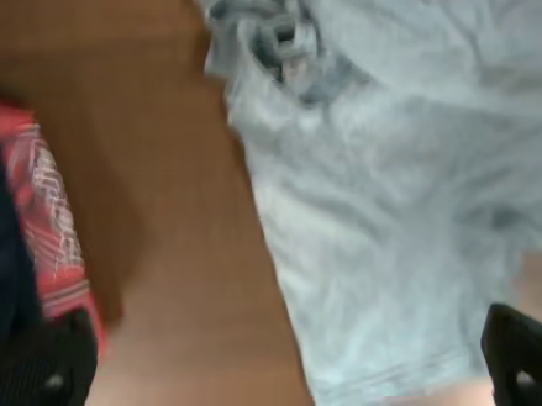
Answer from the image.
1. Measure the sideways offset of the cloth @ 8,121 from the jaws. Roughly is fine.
Estimate: 20 cm left.
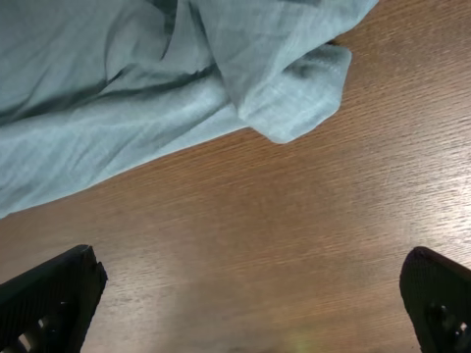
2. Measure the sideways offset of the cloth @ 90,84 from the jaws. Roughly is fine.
Estimate: 12 cm left.
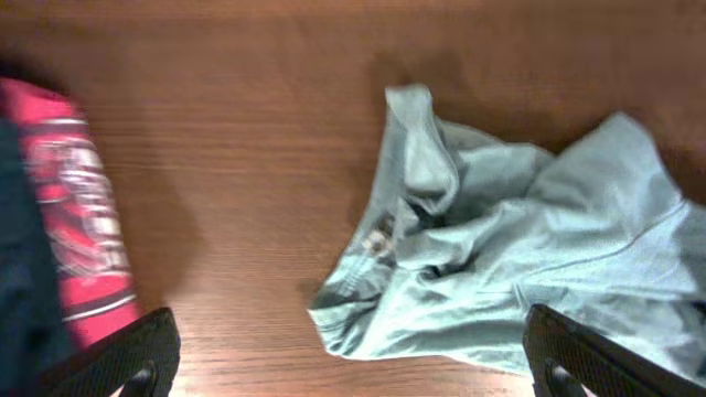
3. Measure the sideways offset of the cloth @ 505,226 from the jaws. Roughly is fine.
Estimate: 9 cm right.
